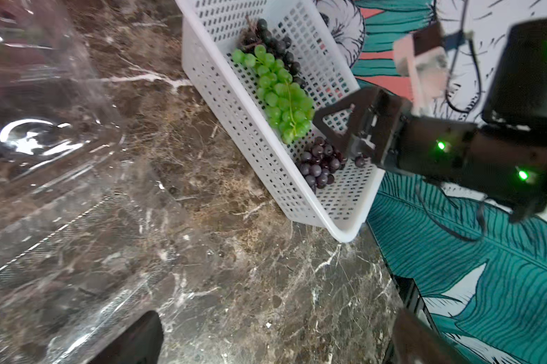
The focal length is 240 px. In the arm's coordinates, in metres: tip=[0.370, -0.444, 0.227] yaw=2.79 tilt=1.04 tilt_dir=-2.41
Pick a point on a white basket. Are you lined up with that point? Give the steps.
White basket: at (216, 6)
Going straight down, the gripper lands at: (149, 305)
Offset right in the picture ≈ -0.002 m
Offset up in the picture ≈ 0.333 m
Picture right, in the arm's axes = (cos(yaw), sin(yaw)) = (cos(2.79), sin(2.79)) = (-0.939, 0.344)
Picture up, in the arm's axes = (-sin(yaw), cos(yaw)) = (-0.344, -0.939)
Move = offset right × picture right + offset up × picture up = -0.002 × (-0.939, 0.344) + 0.333 × (-0.344, -0.939) = (-0.113, -0.313) m
Target = tip + move = (0.370, -0.444) + (-0.113, -0.313) = (0.257, -0.757) m
Distance to move = √((-0.113)² + (-0.313)²) = 0.333 m
Lined up (within 0.02 m)? 0.333 ≥ 0.02, so no
